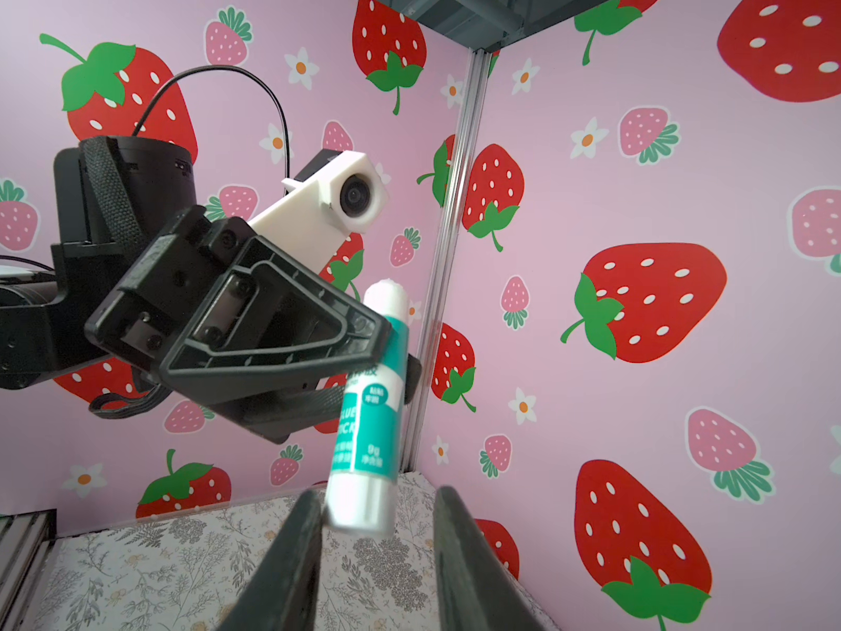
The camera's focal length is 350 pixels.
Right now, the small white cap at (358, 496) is 0.6 centimeters from the gripper tips.
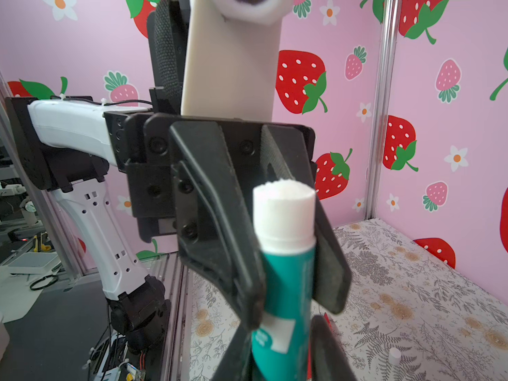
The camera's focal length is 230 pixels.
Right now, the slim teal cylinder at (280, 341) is 2.8 centimeters from the gripper tips.
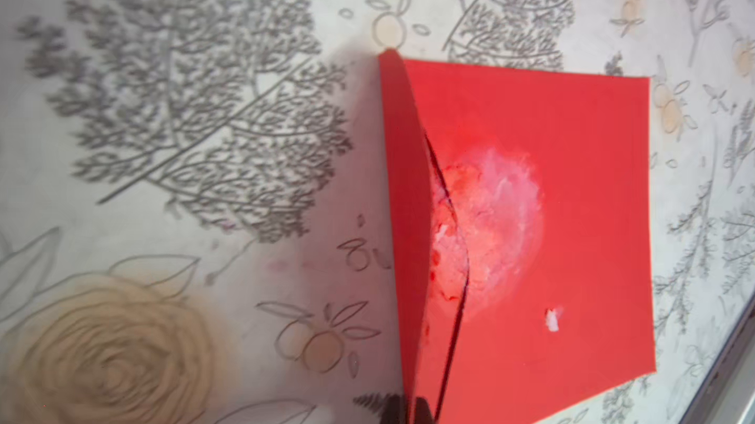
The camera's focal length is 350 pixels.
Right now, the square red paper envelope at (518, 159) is 7.3 centimeters from the gripper tips.
